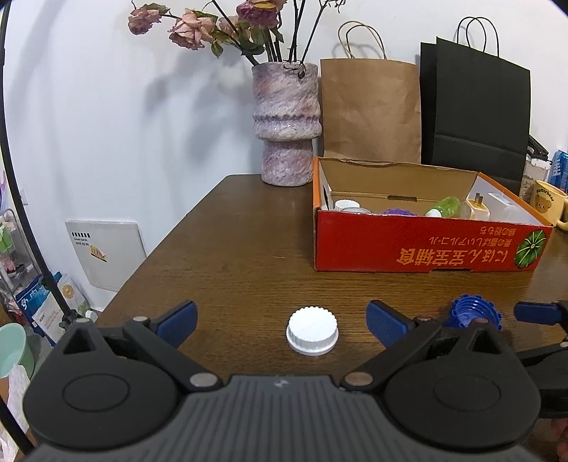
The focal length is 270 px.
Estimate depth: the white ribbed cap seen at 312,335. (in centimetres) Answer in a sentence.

The camera is separated from the white ribbed cap seen at 312,335 by 18.4 cm.

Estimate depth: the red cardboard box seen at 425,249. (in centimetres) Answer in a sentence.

The camera is separated from the red cardboard box seen at 425,249 by 24.4 cm.

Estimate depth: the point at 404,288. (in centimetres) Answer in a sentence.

The camera is separated from the point at 404,288 by 24.4 cm.

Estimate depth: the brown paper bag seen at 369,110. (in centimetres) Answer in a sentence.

The camera is separated from the brown paper bag seen at 369,110 by 45.3 cm.

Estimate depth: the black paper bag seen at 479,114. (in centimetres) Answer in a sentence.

The camera is separated from the black paper bag seen at 479,114 by 36.7 cm.

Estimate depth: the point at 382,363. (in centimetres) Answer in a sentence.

The camera is separated from the point at 382,363 by 6.6 cm.

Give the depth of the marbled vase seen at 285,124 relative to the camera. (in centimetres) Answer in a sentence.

The depth of the marbled vase seen at 285,124 is 43.4 cm.

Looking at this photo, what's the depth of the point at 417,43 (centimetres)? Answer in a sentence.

The point at 417,43 sits 40.4 cm from the camera.

